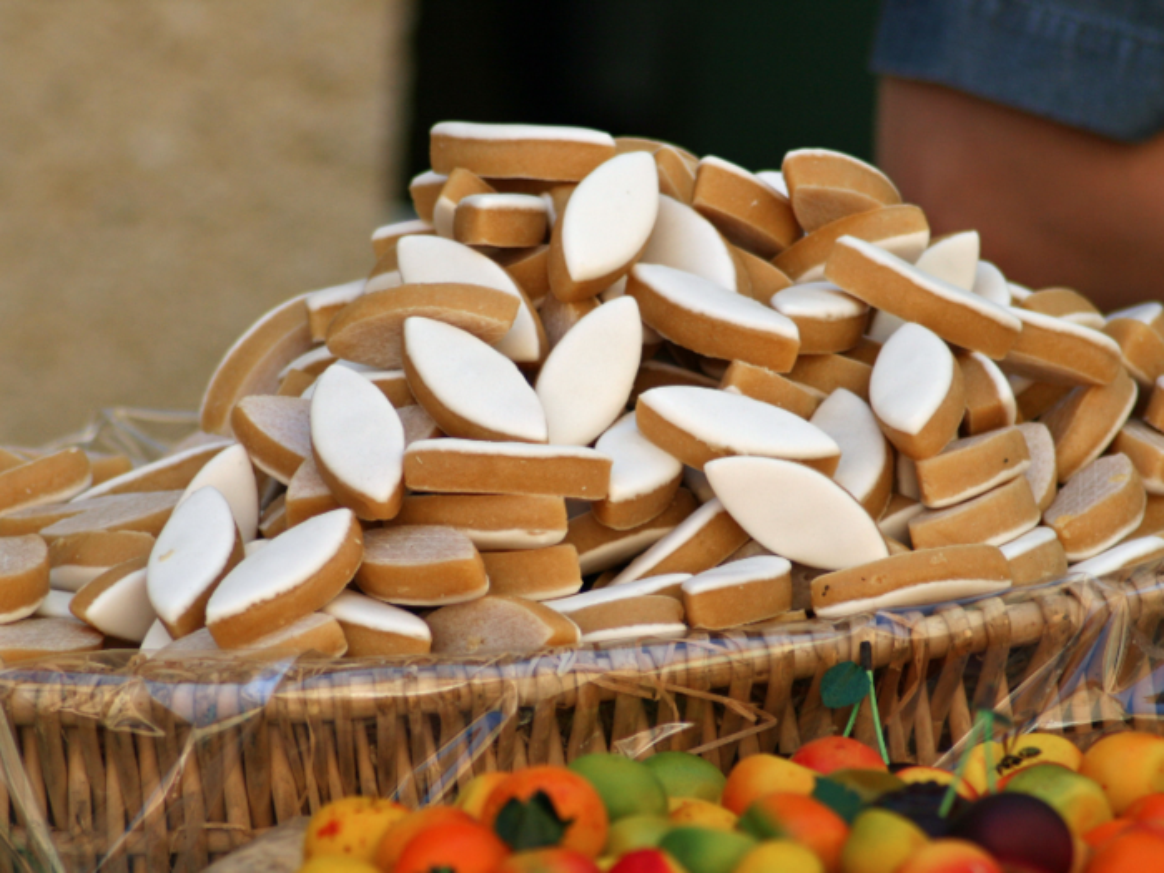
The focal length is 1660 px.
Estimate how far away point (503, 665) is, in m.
0.375
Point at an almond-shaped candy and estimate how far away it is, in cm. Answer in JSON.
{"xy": [506, 468], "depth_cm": 41.7}
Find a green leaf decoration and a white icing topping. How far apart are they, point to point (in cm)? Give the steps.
Green leaf decoration: pixel (531, 823), depth ~ 31.8 cm
White icing topping: pixel (917, 596), depth ~ 41.2 cm
Gap across the image ~ 9.9 cm
Depth gap = 41.2 - 31.8 = 9.4 cm
Straight-line distance = sqrt(gap across the image**2 + depth gap**2) = sqrt(9.9**2 + 9.4**2) = 13.7 cm
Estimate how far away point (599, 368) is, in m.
0.459
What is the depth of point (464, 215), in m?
0.485
